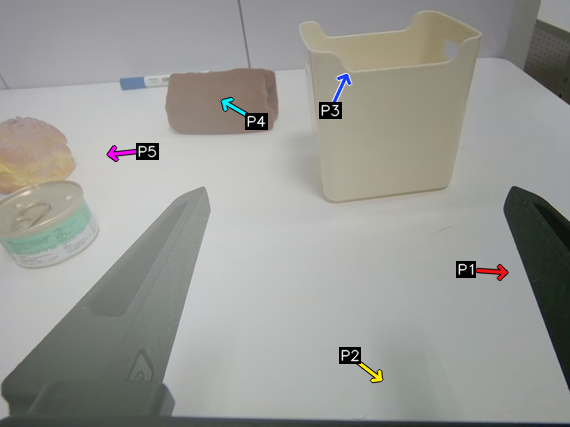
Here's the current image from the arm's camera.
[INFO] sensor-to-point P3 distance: 24.9 centimeters
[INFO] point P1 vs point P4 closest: Point P1
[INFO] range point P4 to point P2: 33.3 centimeters
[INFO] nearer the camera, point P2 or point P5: Point P2
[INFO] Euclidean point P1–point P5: 40.7 centimeters
